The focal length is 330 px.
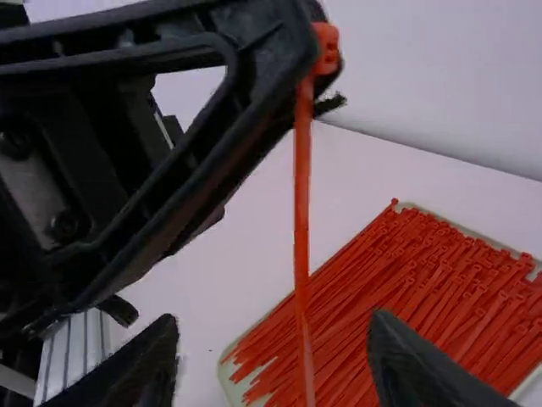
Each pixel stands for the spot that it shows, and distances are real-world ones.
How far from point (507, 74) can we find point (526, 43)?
0.042 m

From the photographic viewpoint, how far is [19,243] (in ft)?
0.241

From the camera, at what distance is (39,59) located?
0.065m

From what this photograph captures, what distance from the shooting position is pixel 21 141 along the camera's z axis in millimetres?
72

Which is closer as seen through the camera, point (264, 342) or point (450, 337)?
point (450, 337)

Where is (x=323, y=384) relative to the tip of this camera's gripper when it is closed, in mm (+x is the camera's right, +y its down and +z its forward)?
(58, 166, 280)

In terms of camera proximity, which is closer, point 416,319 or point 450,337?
point 450,337

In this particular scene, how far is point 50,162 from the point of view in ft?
0.246

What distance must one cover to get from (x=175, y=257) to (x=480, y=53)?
2.102ft

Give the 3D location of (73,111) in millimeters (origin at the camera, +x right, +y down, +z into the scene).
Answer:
(-47, -22, 77)

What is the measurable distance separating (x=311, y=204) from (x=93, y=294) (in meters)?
0.567

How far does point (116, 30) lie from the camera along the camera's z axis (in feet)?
0.197

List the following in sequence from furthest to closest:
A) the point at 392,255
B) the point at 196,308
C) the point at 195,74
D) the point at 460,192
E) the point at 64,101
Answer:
the point at 195,74 > the point at 196,308 > the point at 460,192 > the point at 392,255 > the point at 64,101

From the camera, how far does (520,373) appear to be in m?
0.298

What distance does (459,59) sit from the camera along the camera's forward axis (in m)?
0.452

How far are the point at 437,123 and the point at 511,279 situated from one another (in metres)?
0.297

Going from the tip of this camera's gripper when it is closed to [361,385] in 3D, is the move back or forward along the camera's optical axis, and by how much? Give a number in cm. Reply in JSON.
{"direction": "forward", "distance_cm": 25.9}

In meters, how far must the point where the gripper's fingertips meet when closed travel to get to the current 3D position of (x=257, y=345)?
0.393

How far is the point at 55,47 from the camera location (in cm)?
6.3

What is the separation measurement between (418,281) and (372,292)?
5.8cm

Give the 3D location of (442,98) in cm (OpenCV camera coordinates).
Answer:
(26.6, -17.0, 51.5)

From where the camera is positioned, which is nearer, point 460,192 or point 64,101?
point 64,101

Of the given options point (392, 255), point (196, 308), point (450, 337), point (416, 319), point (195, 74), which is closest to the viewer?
point (450, 337)

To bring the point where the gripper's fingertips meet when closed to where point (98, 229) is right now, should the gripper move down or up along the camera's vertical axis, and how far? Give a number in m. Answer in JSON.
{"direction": "up", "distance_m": 0.030}

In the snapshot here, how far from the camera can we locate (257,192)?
751mm

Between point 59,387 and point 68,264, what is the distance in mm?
622

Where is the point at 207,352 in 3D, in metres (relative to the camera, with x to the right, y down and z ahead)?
(-0.097, 0.216, 0.495)
